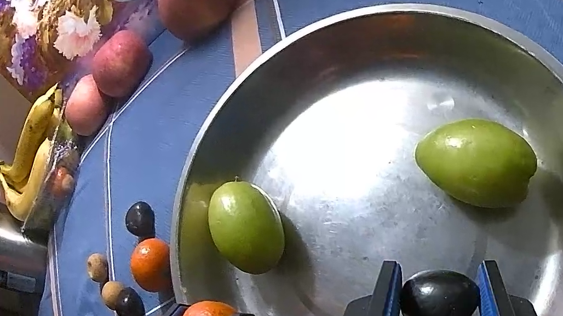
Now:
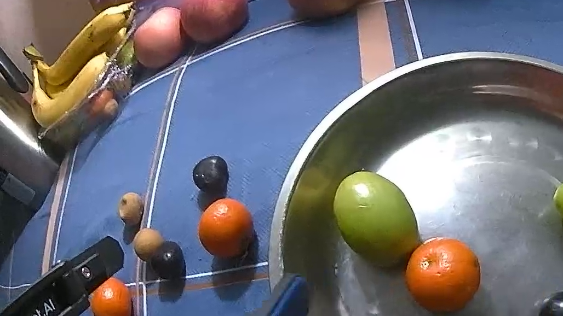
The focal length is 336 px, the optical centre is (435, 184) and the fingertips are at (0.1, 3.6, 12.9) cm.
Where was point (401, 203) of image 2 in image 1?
[259, 208]
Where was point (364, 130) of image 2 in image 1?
[239, 136]
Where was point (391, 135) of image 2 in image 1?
[260, 134]
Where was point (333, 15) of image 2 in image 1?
[213, 30]
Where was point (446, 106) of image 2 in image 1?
[305, 87]
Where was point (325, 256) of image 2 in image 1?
[224, 270]
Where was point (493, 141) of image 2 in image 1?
[359, 108]
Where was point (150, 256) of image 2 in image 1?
[114, 305]
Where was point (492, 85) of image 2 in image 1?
[349, 48]
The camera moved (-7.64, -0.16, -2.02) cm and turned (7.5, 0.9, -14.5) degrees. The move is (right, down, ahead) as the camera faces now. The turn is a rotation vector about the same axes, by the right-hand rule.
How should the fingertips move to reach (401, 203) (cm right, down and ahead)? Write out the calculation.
Same point in image 1: (259, 208)
Lens distortion: too large to triangulate
Estimated depth ≈ 16.4 cm
Right of the camera = (x - centre x) × depth / focal length = (401 - 435) × 16.4 / 336 = -1.7 cm
Down from the camera = (y - centre y) × depth / focal length = (203 - 184) × 16.4 / 336 = 0.9 cm
Offset = (right, down, depth) - fingertips = (-1.7, 0.9, 16.4) - (0.1, 3.6, 12.9) = (-1.8, -2.7, 3.5) cm
If I closed now, would that point be between the fingertips? no
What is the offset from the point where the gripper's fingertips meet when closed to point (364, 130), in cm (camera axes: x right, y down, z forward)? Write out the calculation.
Same point in image 1: (239, 136)
Lens distortion: too large to triangulate
Estimated depth ≈ 19.9 cm
Right of the camera = (x - centre x) × depth / focal length = (364 - 435) × 19.9 / 336 = -4.2 cm
Down from the camera = (y - centre y) × depth / focal length = (130 - 184) × 19.9 / 336 = -3.2 cm
Offset = (right, down, depth) - fingertips = (-4.2, -3.2, 19.9) - (0.1, 3.6, 12.9) = (-4.3, -6.8, 7.0) cm
If I closed now, would that point be between the fingertips? no
